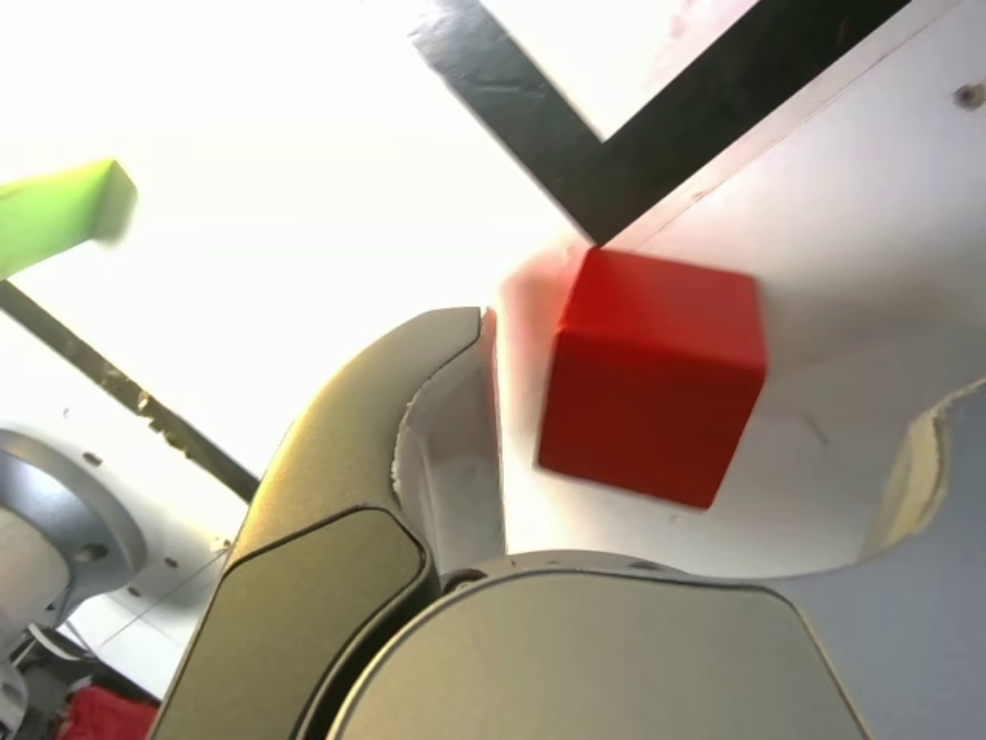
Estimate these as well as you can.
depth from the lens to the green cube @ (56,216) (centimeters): 17
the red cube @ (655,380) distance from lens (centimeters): 12
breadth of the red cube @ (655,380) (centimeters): 4
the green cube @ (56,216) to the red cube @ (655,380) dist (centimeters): 17
